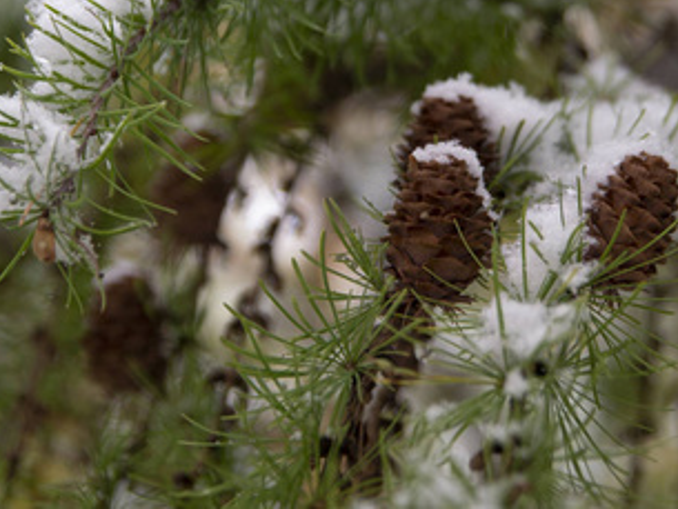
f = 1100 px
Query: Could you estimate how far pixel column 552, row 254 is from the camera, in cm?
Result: Pixel column 552, row 254 sits 22.0 cm from the camera.
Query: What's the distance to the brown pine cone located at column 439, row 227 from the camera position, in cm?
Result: Relative to the camera, the brown pine cone located at column 439, row 227 sits at a depth of 21.7 cm.
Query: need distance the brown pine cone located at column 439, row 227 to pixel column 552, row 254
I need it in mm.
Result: Between the brown pine cone located at column 439, row 227 and pixel column 552, row 254, the distance is 23 mm.
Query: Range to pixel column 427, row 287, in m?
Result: Looking through the camera, pixel column 427, row 287 is about 0.217 m away.
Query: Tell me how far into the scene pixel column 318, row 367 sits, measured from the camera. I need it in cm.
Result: The estimated depth of pixel column 318, row 367 from the camera is 21.8 cm.
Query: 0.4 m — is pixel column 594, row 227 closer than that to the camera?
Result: yes
